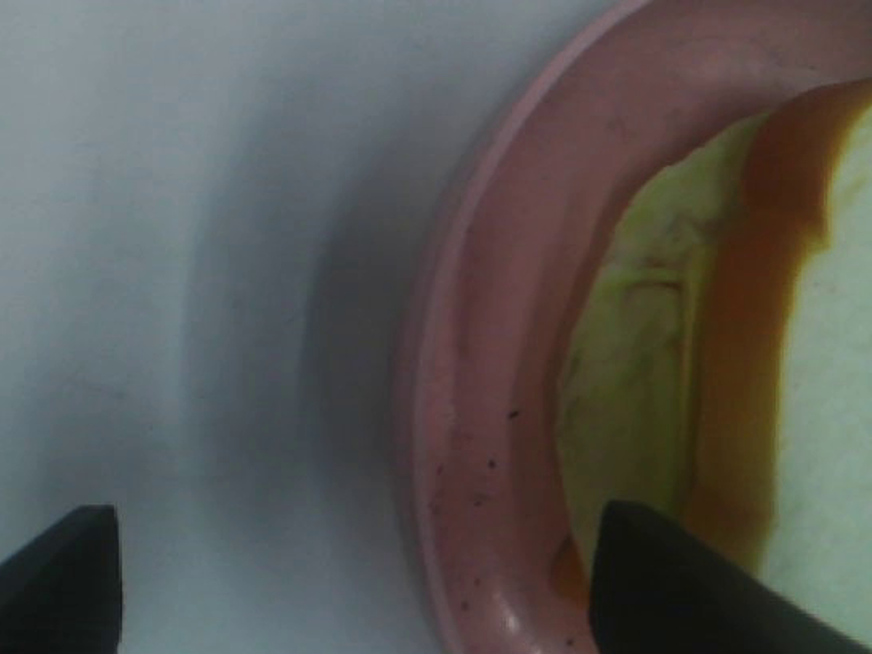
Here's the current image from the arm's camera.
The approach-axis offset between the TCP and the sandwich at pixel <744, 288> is 0.049 meters.
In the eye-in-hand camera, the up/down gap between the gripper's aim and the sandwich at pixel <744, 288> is 0.028 meters up.
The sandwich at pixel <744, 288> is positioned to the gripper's right.
